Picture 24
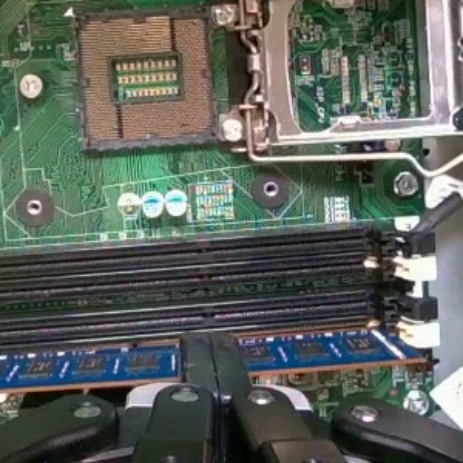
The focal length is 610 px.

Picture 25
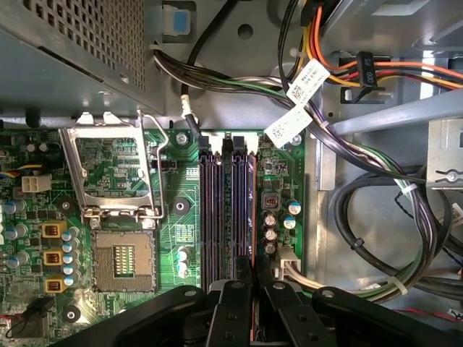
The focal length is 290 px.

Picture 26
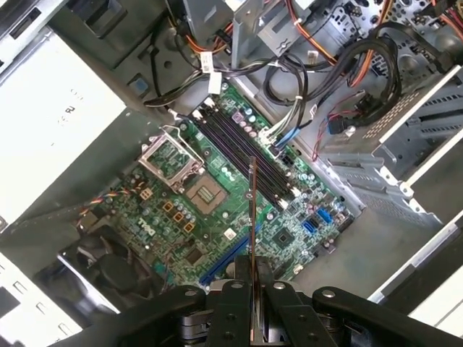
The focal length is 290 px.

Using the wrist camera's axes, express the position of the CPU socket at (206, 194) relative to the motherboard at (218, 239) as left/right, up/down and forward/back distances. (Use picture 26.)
Left by 0.6 inches / up by 2.3 inches / back by 0.3 inches
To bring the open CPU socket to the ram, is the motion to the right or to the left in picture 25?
Right
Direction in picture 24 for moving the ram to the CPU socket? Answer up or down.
Up
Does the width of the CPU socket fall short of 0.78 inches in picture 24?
No
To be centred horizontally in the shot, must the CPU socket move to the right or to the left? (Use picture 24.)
Right
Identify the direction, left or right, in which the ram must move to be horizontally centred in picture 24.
Left
